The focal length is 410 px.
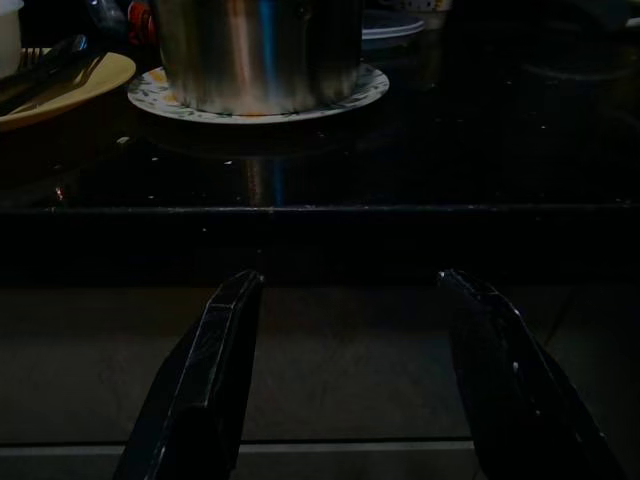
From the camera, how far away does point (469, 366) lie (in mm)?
89

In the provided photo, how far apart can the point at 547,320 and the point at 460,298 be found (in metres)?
0.201

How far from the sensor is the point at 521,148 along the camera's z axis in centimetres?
24.3

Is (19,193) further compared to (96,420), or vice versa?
(96,420)

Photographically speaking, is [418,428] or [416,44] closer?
[418,428]

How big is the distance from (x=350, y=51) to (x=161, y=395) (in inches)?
10.48

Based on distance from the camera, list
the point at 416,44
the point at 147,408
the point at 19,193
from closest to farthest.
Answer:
the point at 147,408 < the point at 19,193 < the point at 416,44

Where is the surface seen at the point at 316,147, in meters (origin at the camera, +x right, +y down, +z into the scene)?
(-0.004, -0.051, 0.241)

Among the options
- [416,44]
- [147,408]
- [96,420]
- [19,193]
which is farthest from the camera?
[416,44]

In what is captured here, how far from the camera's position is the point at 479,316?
0.277 ft

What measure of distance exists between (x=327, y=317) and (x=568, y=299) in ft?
0.483

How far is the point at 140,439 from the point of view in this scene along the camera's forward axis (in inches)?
2.38

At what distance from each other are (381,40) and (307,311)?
358mm

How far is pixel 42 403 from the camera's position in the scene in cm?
30.3

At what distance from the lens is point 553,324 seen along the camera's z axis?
0.851 ft

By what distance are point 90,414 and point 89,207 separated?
0.690ft

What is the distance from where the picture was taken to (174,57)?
0.266m

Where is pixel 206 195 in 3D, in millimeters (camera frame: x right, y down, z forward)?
(-55, -18, 194)

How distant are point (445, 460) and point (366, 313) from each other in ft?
0.645

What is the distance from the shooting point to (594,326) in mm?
260

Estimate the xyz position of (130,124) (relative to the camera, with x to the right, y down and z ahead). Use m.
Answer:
(-0.126, -0.072, 0.269)

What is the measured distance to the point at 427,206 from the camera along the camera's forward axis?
18.7cm
